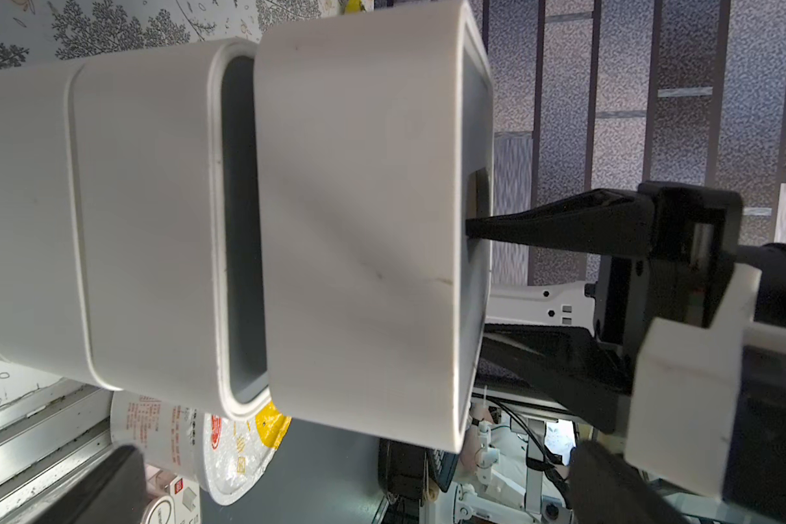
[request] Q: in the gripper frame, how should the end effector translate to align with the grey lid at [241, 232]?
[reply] 0.035 m left, 0.020 m up
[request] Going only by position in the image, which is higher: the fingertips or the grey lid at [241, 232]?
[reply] the grey lid at [241, 232]
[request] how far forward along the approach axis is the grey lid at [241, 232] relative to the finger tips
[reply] 0.059 m
